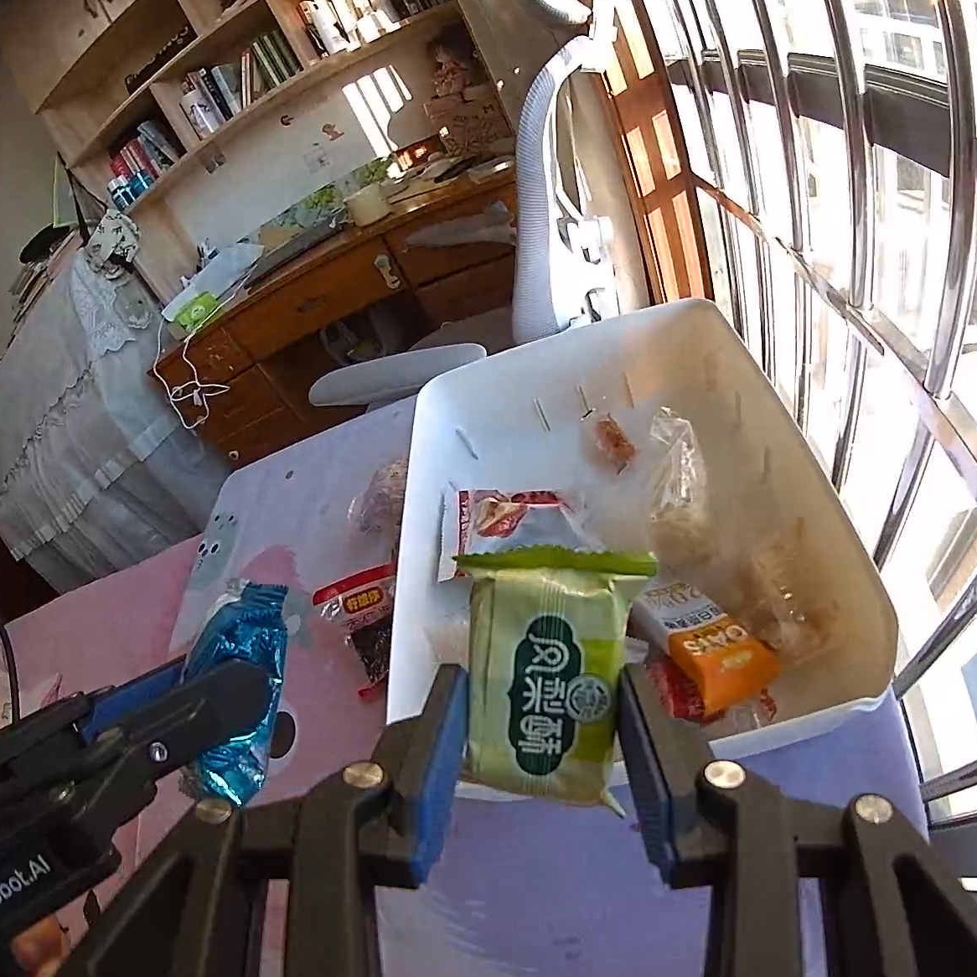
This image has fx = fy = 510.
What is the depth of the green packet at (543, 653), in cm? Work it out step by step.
True span: about 6.1 cm
Endpoints: (524, 794), (558, 546)
Span in the image = sqrt((558 - 524)^2 + (794 - 546)^2) = 250 px
Depth = focal length * true span / span in the image = 510 * 6.1 / 250 = 12.4 cm
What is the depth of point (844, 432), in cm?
44.9
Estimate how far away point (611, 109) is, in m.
0.550
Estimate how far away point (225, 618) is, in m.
0.125
